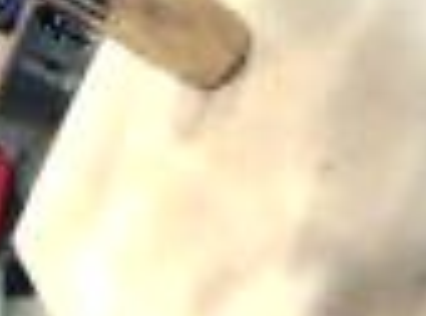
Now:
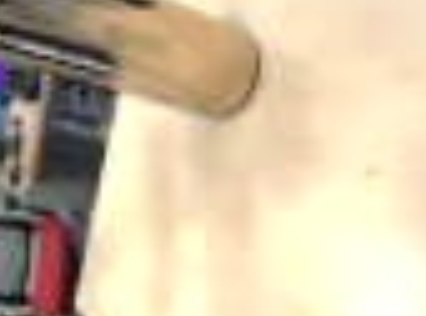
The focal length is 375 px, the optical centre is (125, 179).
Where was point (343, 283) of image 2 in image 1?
[280, 263]
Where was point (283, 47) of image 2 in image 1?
[273, 39]
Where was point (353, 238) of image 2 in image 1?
[298, 225]
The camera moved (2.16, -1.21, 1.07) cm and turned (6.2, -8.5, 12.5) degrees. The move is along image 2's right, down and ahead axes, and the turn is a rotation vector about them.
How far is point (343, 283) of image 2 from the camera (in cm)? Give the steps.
In image 1: (280, 263)
Lens distortion: too large to triangulate
Depth by eye ≈ 24.9 cm
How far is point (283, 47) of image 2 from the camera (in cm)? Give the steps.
In image 1: (273, 39)
Lens distortion: too large to triangulate
Depth by eye ≈ 34.4 cm
